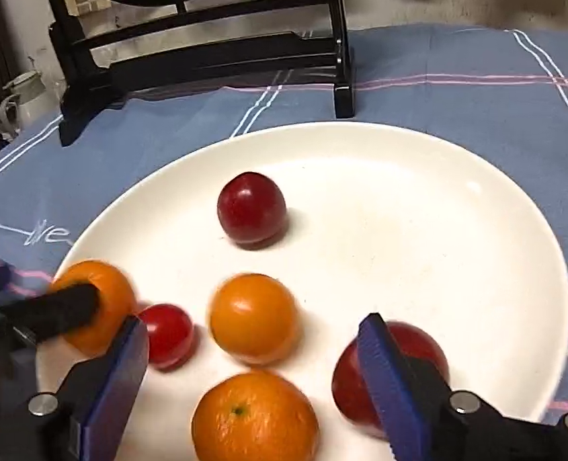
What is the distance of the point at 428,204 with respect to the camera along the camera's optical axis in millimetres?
227

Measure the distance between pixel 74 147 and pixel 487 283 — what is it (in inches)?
17.11

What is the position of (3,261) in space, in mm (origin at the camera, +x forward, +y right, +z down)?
(276, -225, 27)

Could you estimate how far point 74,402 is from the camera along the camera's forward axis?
0.075m

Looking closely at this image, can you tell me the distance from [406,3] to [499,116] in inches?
29.91

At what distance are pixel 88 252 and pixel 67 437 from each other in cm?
17.3

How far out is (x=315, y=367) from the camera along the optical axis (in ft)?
0.563

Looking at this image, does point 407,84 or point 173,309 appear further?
point 407,84

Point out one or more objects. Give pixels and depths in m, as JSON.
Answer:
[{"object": "white plate", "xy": [497, 249], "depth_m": 0.186}, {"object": "orange", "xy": [253, 321], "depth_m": 0.163}, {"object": "black stand", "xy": [195, 48], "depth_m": 0.432}, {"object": "red fruit", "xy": [252, 209], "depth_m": 0.219}]

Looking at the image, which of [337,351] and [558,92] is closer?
[337,351]

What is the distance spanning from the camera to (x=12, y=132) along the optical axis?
2.828 feet

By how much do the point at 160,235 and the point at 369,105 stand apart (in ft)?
0.739

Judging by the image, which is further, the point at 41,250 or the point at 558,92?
the point at 558,92

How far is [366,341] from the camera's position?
114 mm

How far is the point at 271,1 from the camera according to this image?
376 millimetres

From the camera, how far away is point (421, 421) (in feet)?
0.248

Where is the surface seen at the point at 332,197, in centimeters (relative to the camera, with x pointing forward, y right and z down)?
(25.3, 3.0, -2.0)

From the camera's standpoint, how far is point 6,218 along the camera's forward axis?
0.326 metres
